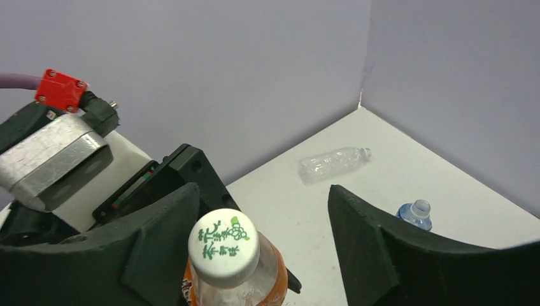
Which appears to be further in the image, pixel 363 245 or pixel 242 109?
pixel 242 109

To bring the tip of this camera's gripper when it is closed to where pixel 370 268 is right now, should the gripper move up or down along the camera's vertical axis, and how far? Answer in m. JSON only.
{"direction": "down", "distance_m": 0.019}

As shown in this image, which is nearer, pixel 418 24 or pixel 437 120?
pixel 418 24

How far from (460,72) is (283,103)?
1.421ft

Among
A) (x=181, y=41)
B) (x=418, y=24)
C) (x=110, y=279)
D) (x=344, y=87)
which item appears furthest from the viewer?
(x=344, y=87)

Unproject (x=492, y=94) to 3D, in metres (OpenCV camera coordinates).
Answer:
(0.498, -0.129, 0.606)

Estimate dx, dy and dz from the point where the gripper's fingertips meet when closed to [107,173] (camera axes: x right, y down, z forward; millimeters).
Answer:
(-93, -6, 14)

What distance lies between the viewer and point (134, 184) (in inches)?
6.92

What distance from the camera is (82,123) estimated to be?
0.436 feet

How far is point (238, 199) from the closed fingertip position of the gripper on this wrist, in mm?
653

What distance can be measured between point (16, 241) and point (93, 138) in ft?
0.611

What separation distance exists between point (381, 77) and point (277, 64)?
36.9 cm

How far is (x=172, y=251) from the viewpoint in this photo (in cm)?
10.8

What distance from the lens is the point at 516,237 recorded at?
623mm

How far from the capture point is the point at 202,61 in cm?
56.7

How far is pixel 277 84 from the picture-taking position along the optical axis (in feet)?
2.364

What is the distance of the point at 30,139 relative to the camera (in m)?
0.123

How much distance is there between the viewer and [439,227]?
0.660 metres

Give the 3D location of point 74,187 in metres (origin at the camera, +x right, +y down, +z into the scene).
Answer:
(-0.102, 0.018, 0.144)

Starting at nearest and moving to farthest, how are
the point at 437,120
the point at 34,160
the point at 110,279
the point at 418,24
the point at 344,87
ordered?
the point at 110,279, the point at 34,160, the point at 418,24, the point at 437,120, the point at 344,87

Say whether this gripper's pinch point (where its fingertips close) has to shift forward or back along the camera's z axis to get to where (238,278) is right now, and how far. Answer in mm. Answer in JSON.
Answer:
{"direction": "back", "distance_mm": 39}

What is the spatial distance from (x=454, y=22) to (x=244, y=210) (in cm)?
66.7

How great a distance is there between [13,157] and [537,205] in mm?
918

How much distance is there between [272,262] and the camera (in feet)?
0.487

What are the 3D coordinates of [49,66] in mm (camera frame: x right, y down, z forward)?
(-344, -135, 430)

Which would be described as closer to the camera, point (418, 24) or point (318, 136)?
point (418, 24)
